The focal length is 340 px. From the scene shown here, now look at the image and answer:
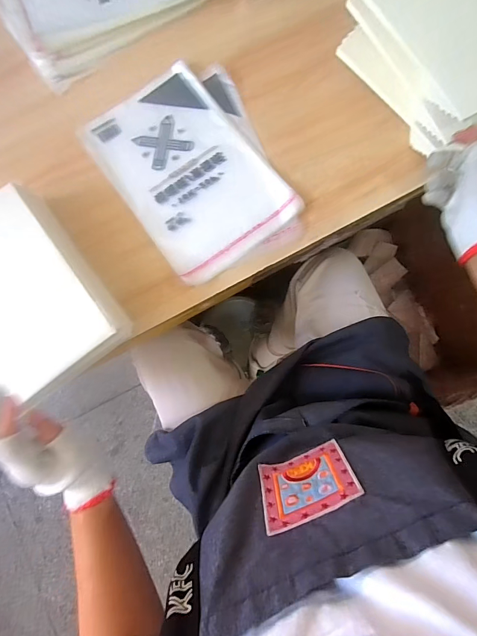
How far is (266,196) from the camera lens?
20.17 inches

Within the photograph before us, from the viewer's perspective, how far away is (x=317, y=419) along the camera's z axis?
0.436m

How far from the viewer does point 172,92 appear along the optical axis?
1.782 feet

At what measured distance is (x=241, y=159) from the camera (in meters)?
0.524

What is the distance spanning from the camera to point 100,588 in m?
0.358

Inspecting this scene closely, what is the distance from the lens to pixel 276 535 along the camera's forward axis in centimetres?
25.9

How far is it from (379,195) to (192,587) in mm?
524

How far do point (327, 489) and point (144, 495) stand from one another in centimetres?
115.5

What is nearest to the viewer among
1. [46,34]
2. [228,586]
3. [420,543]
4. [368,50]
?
[420,543]

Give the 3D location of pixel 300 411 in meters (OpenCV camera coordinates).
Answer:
(0.081, 0.122, 0.448)

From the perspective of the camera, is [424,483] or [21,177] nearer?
[424,483]

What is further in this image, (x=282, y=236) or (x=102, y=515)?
(x=282, y=236)

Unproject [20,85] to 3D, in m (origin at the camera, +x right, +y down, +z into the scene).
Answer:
(-0.377, -0.401, 0.592)

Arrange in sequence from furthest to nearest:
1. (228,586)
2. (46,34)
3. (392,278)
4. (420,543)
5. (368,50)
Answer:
(392,278)
(46,34)
(368,50)
(228,586)
(420,543)

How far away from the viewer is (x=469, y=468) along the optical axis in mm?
237

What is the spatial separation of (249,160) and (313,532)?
483 millimetres

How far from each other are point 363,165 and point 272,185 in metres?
0.144

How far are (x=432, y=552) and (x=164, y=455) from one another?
41.3 cm

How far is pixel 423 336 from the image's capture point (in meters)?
1.143

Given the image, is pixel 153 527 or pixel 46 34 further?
pixel 153 527

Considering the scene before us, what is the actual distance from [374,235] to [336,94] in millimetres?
732

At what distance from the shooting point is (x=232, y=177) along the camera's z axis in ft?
1.714

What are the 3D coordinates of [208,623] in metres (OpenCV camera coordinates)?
(-0.019, 0.195, 0.218)
